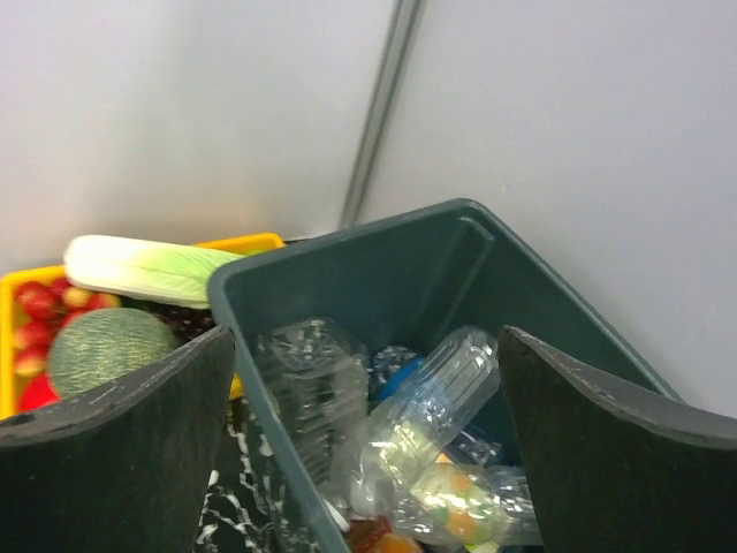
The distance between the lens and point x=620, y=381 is 10 centimetres.
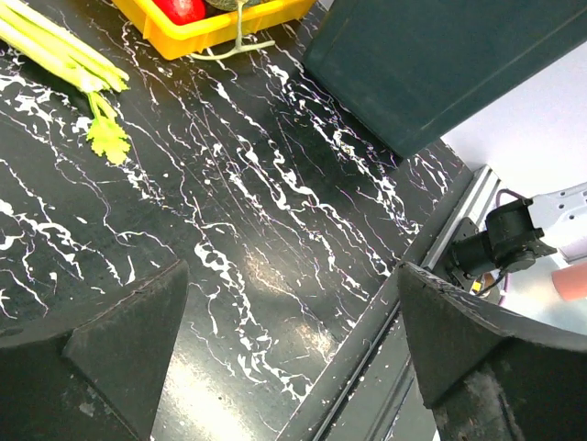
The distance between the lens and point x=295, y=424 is 37 centimetres.
